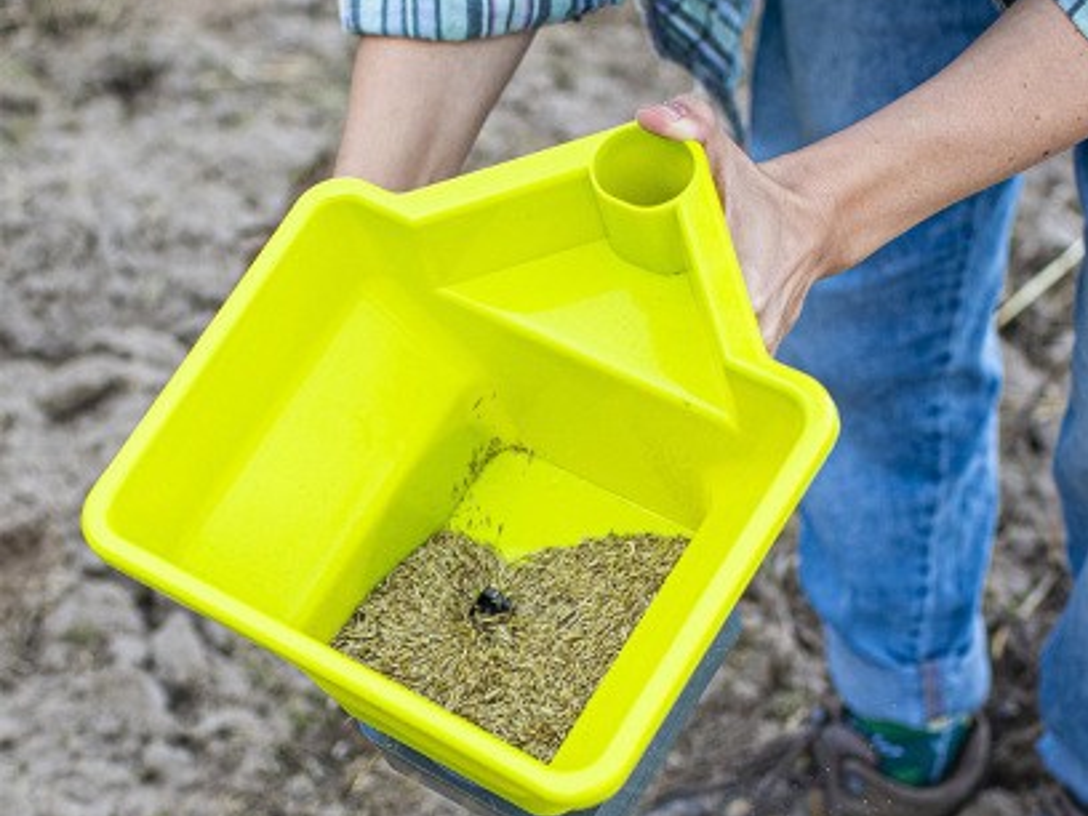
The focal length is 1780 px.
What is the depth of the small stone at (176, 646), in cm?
174.6
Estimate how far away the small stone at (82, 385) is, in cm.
195.0
